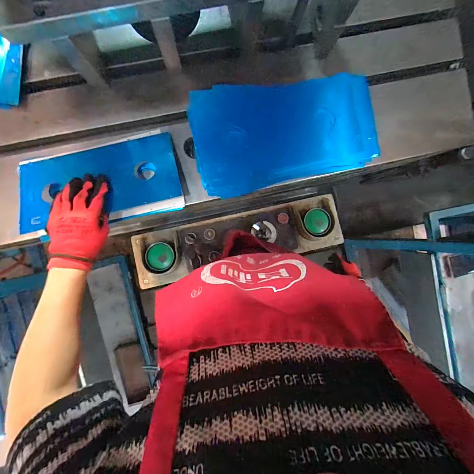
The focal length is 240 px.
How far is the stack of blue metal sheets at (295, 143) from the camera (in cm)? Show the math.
Opposite edges: (194, 147), (374, 114)
True size ≈ 36.1 cm
Apparent size = √((374 - 194)² + (147 - 114)²) = 183 px
Depth = focal length × true size / apparent size = 240 × 36.1 / 183 = 47.3 cm
